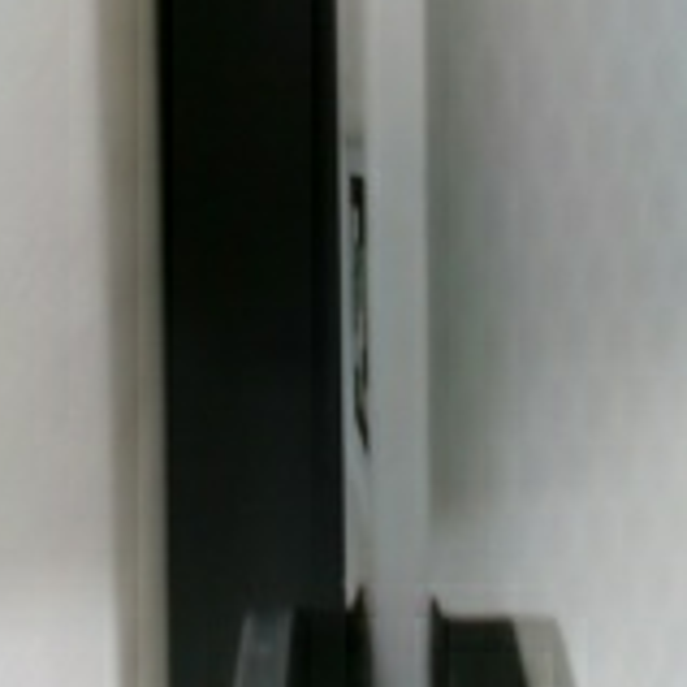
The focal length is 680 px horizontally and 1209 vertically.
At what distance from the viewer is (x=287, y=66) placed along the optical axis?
11.1cm

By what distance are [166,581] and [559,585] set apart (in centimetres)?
6.5

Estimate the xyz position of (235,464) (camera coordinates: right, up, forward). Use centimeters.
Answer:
(-1.8, -1.2, 11.7)

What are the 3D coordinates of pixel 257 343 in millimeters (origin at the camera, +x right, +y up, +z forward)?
(-15, 0, 115)

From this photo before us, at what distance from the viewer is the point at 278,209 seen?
0.113m

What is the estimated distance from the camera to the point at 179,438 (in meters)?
0.115

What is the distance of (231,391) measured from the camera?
0.379 ft

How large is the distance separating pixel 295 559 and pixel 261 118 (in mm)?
42

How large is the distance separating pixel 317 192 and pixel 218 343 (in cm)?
2.2

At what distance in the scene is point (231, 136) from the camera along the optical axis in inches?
4.40

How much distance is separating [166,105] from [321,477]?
4.3 centimetres

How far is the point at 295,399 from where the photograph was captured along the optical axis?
11.6 cm

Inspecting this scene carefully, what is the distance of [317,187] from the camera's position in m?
0.113

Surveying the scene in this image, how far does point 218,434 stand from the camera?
0.381 feet

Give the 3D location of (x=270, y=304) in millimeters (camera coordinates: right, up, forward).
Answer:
(-12, 4, 115)

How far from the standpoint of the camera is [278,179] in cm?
11.3
